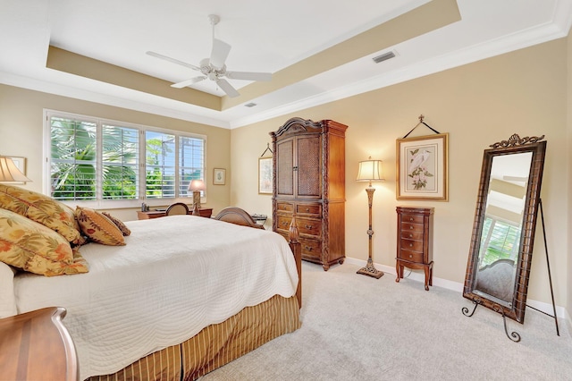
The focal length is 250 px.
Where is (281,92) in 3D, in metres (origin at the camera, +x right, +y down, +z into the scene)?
(-0.07, -1.64, 4.18)

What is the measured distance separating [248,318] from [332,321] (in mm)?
888

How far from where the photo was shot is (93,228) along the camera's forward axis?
1757mm

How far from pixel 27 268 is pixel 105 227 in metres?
0.68

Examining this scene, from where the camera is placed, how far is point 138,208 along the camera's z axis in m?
4.74

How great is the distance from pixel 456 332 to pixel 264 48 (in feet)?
12.6

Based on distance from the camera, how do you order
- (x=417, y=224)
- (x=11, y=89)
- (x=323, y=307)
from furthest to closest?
(x=11, y=89), (x=417, y=224), (x=323, y=307)

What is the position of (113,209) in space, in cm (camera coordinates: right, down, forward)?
(-305, 34, 442)

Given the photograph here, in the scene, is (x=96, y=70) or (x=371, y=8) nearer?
(x=371, y=8)

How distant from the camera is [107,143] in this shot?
14.4 feet

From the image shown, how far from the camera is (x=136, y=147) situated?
4707 mm

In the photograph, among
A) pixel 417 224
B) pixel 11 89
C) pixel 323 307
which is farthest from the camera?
pixel 11 89

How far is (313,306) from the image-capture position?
8.36 ft

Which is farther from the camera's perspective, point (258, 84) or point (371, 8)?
point (258, 84)

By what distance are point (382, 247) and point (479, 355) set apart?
1.82 metres

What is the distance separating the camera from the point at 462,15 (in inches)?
91.8

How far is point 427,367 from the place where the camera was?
67.4 inches

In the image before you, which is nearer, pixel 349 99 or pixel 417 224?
pixel 417 224

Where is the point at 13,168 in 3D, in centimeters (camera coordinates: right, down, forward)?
(-283, -23, 259)

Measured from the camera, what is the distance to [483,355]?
1.83 metres

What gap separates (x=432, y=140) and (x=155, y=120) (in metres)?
4.85

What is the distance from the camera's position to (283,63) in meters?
3.85

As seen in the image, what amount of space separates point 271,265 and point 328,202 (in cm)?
185
